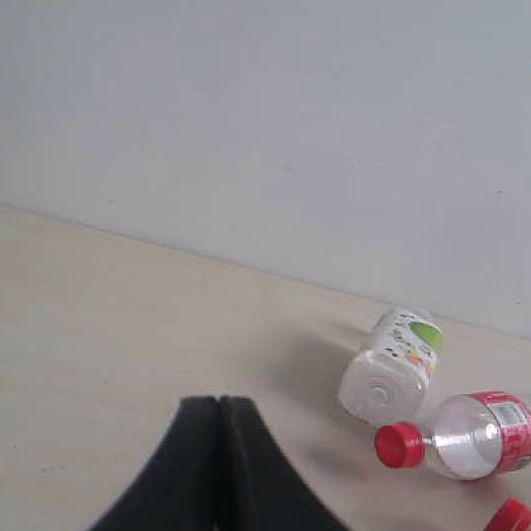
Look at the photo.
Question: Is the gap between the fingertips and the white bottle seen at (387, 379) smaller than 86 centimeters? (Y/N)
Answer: Y

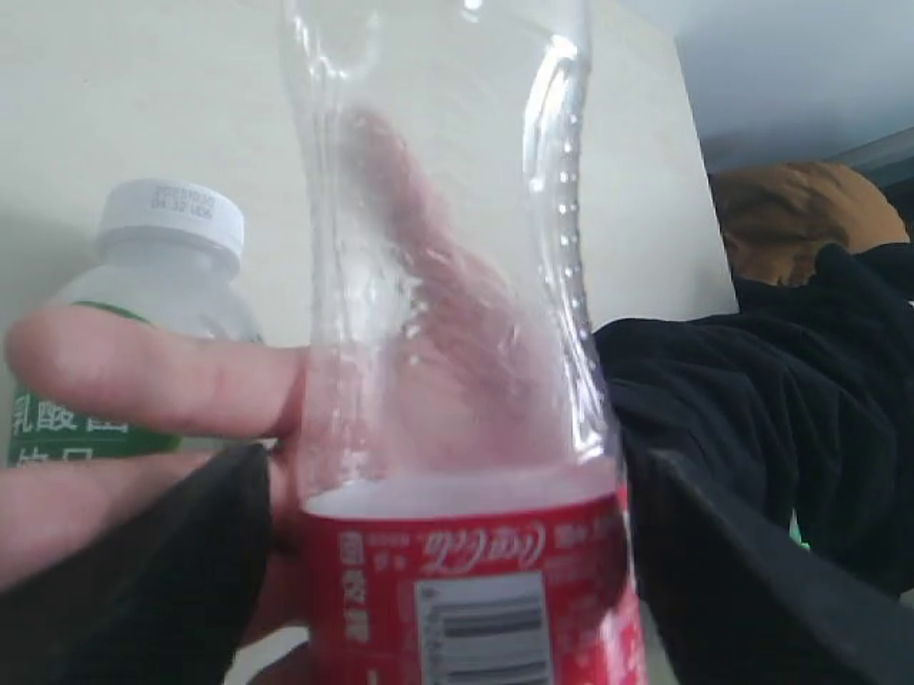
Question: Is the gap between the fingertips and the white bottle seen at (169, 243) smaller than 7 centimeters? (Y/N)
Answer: N

